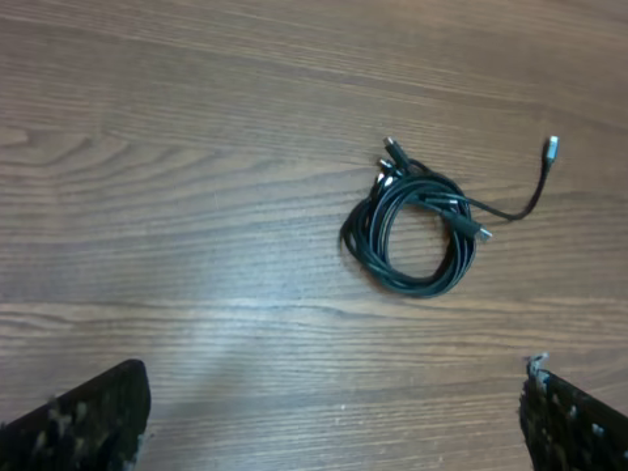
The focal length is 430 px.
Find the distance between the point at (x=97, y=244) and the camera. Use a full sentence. Seen from the camera, the point at (x=97, y=244) lies at a depth of 0.314 meters.
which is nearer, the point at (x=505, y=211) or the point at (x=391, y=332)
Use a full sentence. Between the point at (x=391, y=332) and the point at (x=505, y=211), the nearer to the camera turns out to be the point at (x=391, y=332).
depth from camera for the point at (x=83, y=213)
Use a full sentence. From the viewpoint of this photo, the point at (x=83, y=213) is 0.316 meters away.
